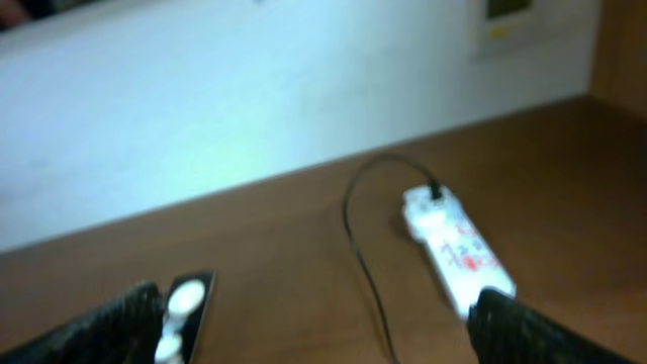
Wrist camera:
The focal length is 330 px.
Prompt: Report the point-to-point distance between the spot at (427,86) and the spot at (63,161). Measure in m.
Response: 0.740 m

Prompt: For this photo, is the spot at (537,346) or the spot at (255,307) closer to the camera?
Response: the spot at (537,346)

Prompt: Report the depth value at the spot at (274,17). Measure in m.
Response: 0.552 m

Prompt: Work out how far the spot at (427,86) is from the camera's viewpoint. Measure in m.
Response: 0.634 m

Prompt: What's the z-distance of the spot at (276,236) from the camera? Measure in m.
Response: 0.546 m

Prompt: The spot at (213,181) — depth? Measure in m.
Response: 0.708 m

